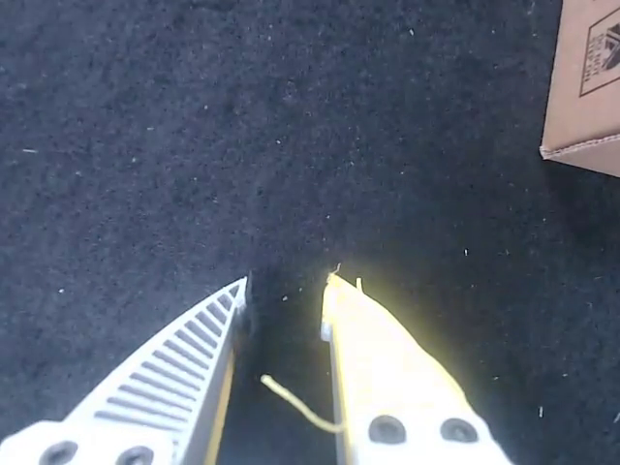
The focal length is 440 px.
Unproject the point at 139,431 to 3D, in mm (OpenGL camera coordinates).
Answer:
(-25, -31, -68)

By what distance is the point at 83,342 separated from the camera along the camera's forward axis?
0.427ft

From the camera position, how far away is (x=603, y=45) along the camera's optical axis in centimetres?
12.4

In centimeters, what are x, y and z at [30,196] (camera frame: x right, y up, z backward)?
(-7.9, 1.0, -13.0)

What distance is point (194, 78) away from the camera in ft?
0.453

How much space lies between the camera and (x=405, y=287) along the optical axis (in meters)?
0.143

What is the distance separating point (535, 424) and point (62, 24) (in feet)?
0.644

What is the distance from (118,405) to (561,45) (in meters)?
0.164

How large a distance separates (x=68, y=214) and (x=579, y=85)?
157mm

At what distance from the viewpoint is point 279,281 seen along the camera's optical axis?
138mm

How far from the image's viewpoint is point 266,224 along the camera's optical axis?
0.139m

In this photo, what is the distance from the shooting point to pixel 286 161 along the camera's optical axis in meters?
0.140

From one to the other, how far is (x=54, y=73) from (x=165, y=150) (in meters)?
0.040

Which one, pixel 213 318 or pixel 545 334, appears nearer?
pixel 213 318

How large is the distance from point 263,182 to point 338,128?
1.19 inches

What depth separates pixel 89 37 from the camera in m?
0.135

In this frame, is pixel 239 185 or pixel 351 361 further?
pixel 239 185

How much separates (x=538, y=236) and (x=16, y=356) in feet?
0.549

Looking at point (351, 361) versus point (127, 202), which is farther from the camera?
point (127, 202)

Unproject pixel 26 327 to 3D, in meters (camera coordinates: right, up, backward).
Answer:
(-0.079, -0.029, -0.129)

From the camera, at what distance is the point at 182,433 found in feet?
0.237
